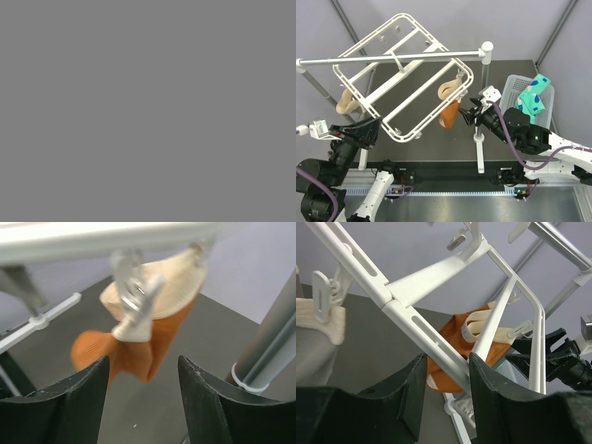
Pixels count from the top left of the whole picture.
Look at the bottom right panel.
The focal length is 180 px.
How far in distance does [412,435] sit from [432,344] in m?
0.071

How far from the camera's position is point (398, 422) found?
70 millimetres

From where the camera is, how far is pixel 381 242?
0.716 metres

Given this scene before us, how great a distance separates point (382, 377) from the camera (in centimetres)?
62.2

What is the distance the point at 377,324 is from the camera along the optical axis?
2.549ft

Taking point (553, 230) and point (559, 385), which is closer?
point (553, 230)

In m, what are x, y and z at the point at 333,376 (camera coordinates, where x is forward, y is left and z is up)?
(0.539, 0.341, -0.129)

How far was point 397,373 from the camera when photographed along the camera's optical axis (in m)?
0.099

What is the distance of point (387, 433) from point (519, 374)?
1.022 metres

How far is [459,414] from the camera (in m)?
0.653

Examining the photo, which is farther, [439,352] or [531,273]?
[531,273]

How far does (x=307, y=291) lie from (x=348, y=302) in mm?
145

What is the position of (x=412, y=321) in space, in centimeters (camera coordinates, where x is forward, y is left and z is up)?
(14.6, 2.7, 0.9)

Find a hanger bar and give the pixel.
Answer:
[411,321]

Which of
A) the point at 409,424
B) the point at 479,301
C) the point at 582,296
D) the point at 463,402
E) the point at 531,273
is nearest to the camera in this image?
the point at 409,424

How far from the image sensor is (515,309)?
3.447 ft

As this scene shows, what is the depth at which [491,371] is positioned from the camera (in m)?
0.100

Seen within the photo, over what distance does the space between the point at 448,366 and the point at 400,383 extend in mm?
69
